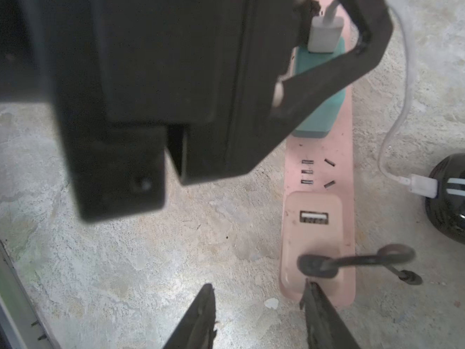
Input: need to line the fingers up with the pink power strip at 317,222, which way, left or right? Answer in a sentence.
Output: The pink power strip at 317,222 is positioned to the gripper's right.
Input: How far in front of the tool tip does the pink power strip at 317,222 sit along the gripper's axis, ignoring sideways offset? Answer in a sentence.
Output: Along the gripper's pointing direction, the pink power strip at 317,222 lies ahead of the fingertips by 14 millimeters.
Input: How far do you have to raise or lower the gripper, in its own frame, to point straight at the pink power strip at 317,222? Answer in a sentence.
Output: The gripper's vertical error to the pink power strip at 317,222, expressed in its own frame, is 22 millimeters up.
